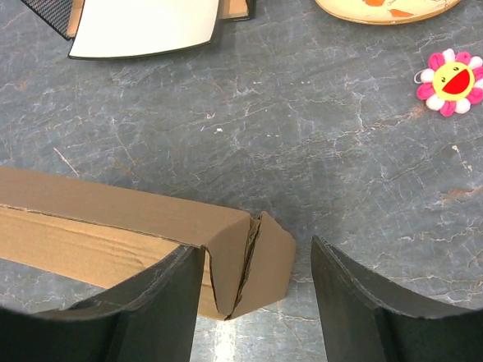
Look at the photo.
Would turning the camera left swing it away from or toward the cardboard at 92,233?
toward
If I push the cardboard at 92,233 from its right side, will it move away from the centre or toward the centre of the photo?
away from the centre
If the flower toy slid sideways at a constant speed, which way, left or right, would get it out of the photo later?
left
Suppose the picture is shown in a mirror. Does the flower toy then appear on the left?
yes
